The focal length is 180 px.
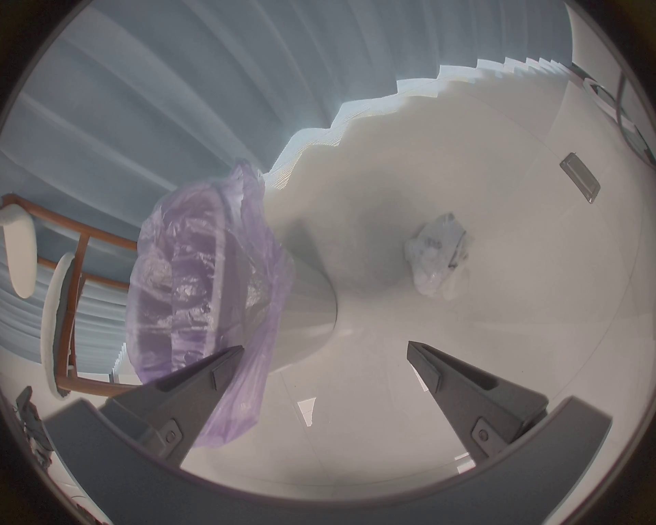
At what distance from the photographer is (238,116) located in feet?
1.03

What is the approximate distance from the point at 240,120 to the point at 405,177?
39.7cm

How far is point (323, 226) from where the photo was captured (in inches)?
14.52

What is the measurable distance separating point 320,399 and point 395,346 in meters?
0.16

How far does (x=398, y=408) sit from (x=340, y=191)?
418mm

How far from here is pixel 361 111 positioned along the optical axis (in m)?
0.43

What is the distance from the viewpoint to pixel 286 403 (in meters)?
0.28

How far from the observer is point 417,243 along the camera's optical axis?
0.25 m

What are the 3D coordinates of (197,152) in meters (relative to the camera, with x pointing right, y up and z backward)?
(-0.347, 0.294, -0.360)

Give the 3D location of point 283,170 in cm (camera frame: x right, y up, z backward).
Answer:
(-12.9, 27.6, -48.6)

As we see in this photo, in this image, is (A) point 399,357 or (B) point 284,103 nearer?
(A) point 399,357

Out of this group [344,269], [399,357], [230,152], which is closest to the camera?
[399,357]

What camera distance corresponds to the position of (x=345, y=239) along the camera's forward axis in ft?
1.11

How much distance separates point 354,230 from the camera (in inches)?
13.27

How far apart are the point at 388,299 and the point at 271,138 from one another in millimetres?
493

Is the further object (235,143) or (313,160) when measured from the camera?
(313,160)

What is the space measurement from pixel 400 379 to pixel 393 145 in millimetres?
470

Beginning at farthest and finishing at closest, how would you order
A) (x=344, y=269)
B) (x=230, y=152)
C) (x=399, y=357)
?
(x=230, y=152)
(x=344, y=269)
(x=399, y=357)

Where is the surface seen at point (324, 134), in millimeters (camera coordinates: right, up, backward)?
(-8, 381, -458)

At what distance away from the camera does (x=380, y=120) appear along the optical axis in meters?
0.39

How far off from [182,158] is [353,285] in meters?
0.52

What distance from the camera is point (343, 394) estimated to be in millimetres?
252

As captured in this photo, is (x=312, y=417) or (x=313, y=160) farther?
(x=313, y=160)
